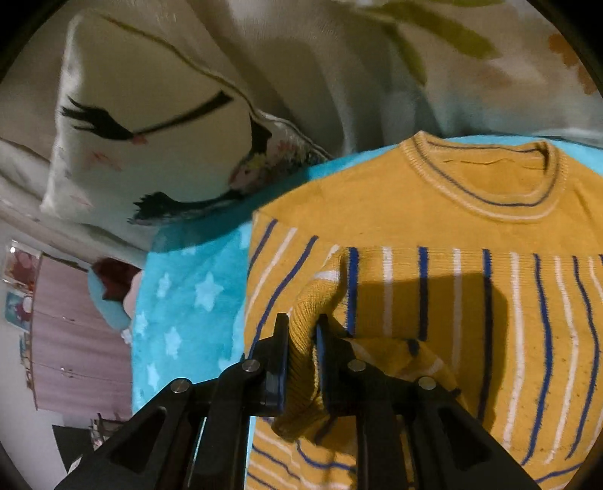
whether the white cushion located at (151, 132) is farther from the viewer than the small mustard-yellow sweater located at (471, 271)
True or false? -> True
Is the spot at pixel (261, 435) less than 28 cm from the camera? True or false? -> True
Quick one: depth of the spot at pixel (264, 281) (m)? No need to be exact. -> Roughly 0.19 m
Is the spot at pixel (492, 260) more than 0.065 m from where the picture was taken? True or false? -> True
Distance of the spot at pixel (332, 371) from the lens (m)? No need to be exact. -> Roughly 0.07 m
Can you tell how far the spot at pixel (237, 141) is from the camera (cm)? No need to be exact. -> Roughly 19 cm
